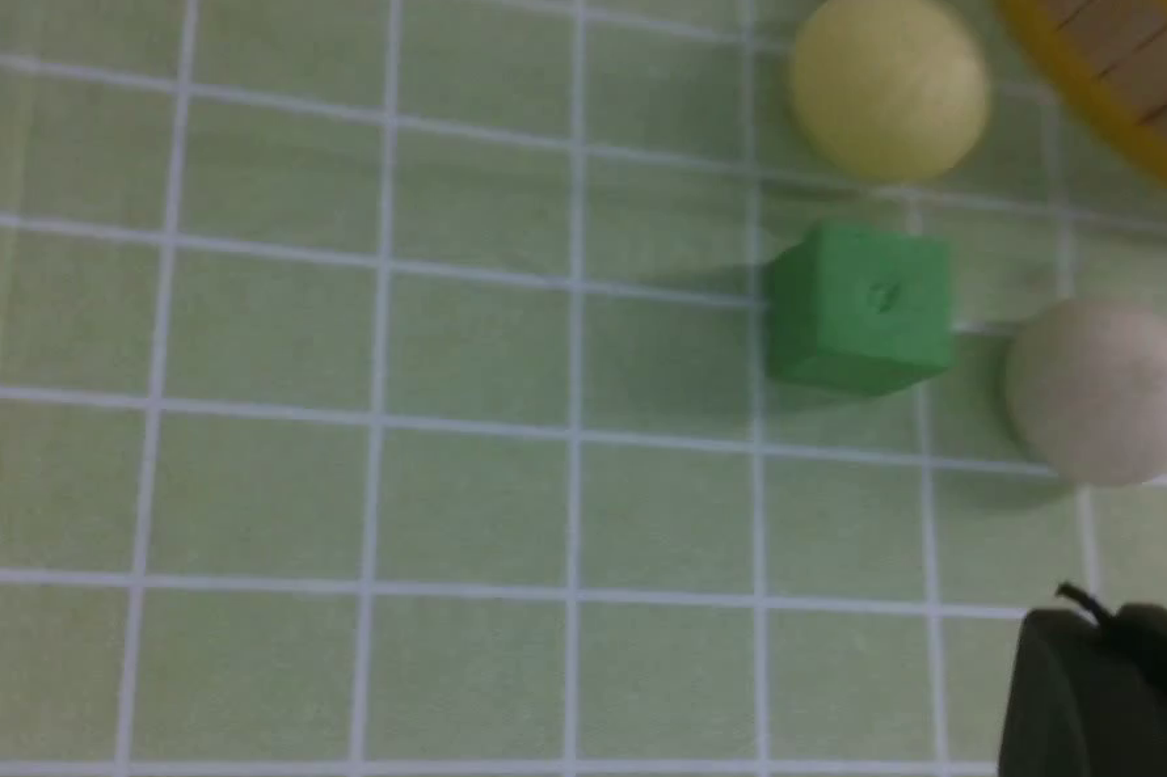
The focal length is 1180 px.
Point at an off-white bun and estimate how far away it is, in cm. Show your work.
Pixel: (1104, 389)
Endpoints: (1106, 300), (1106, 486)
Size in the image = 486 − 300 = 186 px
Real size ≈ 5.4 cm
Depth = focal length × real size ÷ size in the image = 1180 × 5.4 ÷ 186 = 34.3 cm
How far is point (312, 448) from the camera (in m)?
0.28
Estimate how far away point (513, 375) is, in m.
0.30
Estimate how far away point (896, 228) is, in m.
0.36
